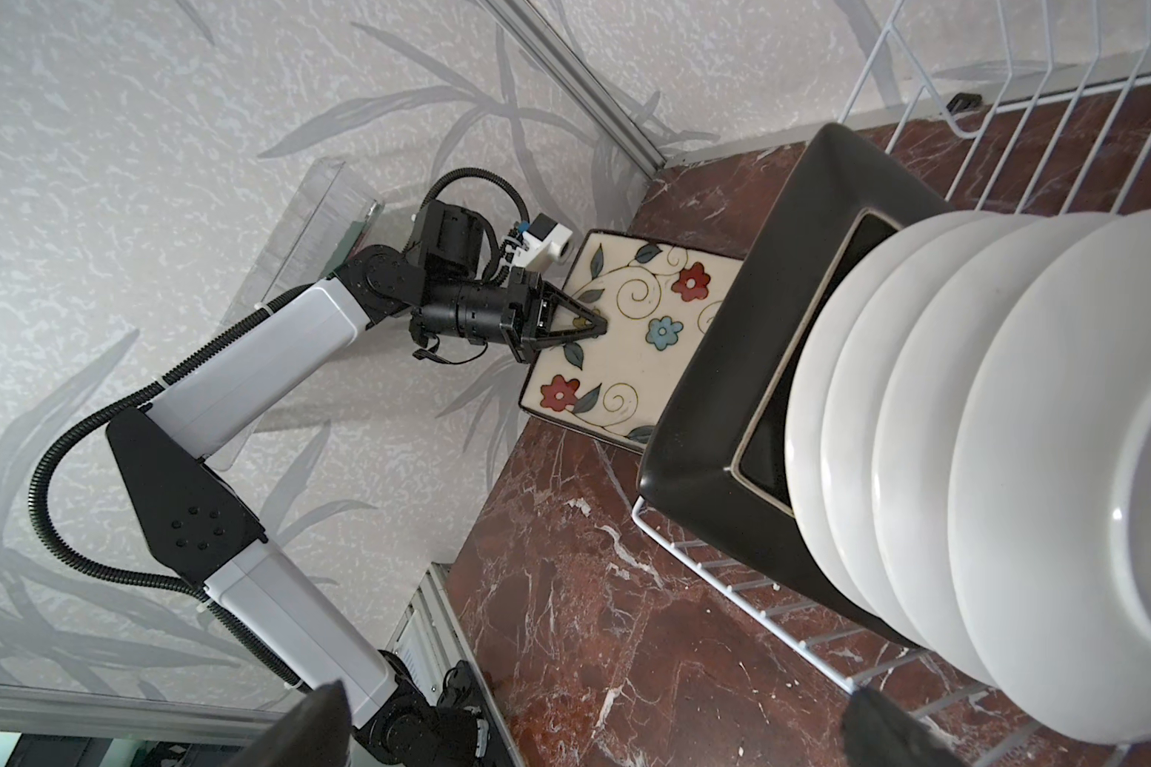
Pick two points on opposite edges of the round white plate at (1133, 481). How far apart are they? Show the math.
True span ≈ 18.7 cm
Edge pixels: (1133, 215), (1133, 740)
Span in pixels = 740 - 215 = 525 px
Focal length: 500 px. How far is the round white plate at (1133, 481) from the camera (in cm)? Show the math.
Depth = focal length × true span / span in pixels = 500 × 18.7 / 525 = 17.8 cm
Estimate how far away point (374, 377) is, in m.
0.73
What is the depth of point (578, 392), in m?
0.52
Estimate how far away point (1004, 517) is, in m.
0.17
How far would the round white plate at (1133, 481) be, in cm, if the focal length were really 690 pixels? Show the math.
Depth = focal length × true span / span in pixels = 690 × 18.7 / 525 = 24.6 cm
